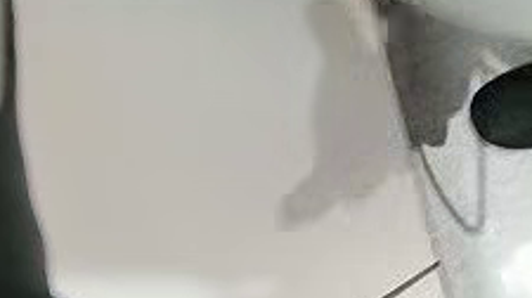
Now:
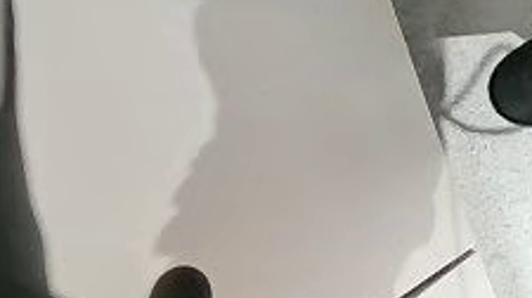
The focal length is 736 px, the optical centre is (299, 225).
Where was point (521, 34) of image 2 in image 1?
[501, 64]
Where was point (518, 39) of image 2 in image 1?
[499, 68]
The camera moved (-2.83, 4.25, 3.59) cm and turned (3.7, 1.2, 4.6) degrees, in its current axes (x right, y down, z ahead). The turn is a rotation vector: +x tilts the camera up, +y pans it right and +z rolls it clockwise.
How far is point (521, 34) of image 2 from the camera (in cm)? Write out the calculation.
Same point in image 1: (501, 64)
Lens distortion: small
With the camera's turn undone = (501, 64) rotated by (-3.7, -1.2, -4.6) degrees = (471, 99)
Parallax in y = 99 - 34 = 65 px
Pixels from centre = 99 - 225 = -126 px
Depth = (focal length × move down - pixels from centre × move ahead) / parallax = (736 × 4.25 - (-126) × 3.59) / 65 = (3128 - (-452.34)) / 65 = 3580.34 / 65 = 55.1 cm
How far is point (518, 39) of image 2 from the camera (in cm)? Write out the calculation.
Same point in image 1: (499, 68)
Lens distortion: small
With the camera's turn undone = (499, 68) rotated by (-3.7, -1.2, -4.6) degrees = (469, 103)
Parallax in y = 103 - 39 = 64 px
Pixels from centre = 103 - 225 = -122 px
Depth = (focal length × move down - pixels from centre × move ahead) / parallax = (736 × 4.25 - (-122) × 3.59) / 64 = (3128 - (-437.98)) / 64 = 3565.98 / 64 = 55.7 cm
